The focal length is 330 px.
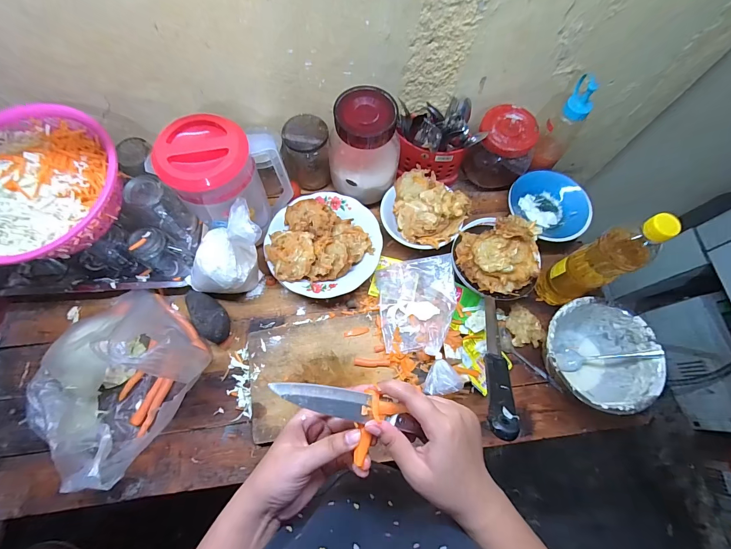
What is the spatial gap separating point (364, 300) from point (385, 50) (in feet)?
1.36

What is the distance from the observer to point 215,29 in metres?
0.48

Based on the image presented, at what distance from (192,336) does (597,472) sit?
1472 millimetres

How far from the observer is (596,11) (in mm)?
497

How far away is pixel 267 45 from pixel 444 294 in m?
0.49

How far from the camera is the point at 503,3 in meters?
0.47

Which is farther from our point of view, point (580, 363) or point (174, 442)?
point (580, 363)

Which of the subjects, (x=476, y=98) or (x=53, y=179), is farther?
(x=476, y=98)

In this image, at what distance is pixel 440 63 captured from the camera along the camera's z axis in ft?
1.81

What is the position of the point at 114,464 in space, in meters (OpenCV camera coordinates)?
(-0.357, 0.270, 0.475)

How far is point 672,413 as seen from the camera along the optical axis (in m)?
1.34

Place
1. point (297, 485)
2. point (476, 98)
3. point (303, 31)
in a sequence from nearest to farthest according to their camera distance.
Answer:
point (297, 485)
point (303, 31)
point (476, 98)

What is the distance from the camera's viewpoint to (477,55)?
545 millimetres

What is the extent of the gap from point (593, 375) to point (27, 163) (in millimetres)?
959

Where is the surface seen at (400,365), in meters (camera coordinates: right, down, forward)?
(0.059, 0.154, 0.566)

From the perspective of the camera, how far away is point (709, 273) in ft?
3.43

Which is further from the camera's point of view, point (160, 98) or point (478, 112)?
point (478, 112)

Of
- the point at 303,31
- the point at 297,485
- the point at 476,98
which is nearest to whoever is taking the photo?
the point at 297,485

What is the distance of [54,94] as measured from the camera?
0.54 metres

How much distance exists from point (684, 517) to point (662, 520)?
0.262 feet

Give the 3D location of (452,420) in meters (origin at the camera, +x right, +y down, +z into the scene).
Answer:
(0.076, 0.128, 0.293)

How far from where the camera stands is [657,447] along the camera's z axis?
1248 millimetres

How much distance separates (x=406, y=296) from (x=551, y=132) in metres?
0.41
